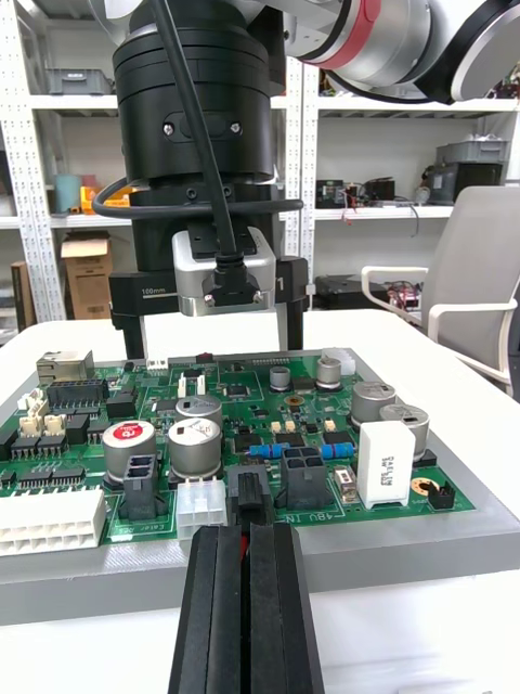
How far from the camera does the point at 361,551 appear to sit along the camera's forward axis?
115 millimetres

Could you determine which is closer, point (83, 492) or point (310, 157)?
point (83, 492)

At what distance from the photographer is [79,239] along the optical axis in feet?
7.519

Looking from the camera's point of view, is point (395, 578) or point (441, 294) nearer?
point (395, 578)

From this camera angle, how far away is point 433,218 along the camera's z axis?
8.690ft

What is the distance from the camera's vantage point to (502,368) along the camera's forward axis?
1.130m

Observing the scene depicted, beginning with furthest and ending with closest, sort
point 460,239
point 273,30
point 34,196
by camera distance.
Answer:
point 34,196 → point 460,239 → point 273,30

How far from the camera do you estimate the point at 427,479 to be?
14.1 cm

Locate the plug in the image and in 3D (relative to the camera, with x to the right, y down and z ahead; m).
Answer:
(249, 496), at (-0.002, 0.042, 0.119)

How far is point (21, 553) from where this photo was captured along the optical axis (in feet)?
0.377

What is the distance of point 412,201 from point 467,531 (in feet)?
9.353

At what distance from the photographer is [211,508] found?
0.119 meters

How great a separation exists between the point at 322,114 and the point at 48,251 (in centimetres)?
171.9

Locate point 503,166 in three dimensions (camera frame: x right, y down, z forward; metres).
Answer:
(1.376, -0.999, 2.346)

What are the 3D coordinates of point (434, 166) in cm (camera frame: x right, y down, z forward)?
(108.6, -108.9, 256.6)

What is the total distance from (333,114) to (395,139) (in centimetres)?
44.5

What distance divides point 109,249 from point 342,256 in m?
1.395

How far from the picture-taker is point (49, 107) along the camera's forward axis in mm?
1996
